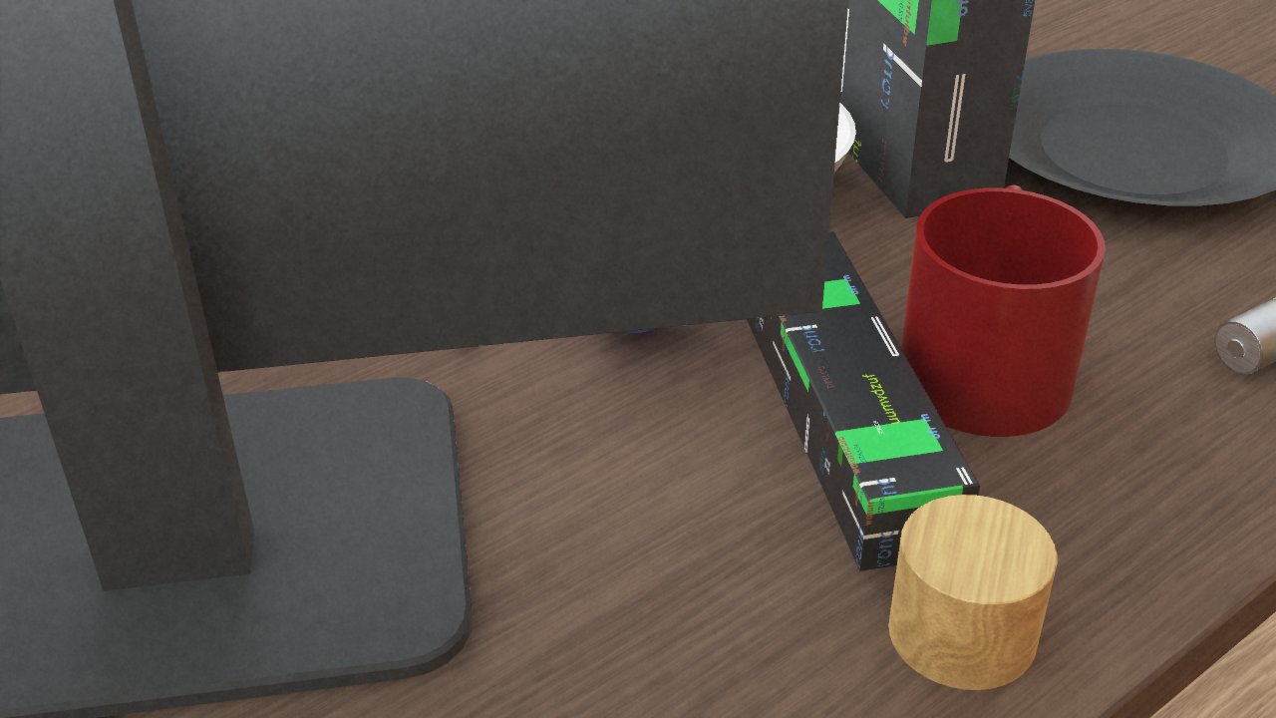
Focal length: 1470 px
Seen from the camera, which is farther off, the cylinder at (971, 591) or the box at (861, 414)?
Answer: box
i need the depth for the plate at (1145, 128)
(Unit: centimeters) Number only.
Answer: 84.9
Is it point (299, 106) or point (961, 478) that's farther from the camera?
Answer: point (961, 478)
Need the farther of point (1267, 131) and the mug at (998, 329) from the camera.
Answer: point (1267, 131)
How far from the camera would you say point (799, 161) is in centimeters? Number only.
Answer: 52.3
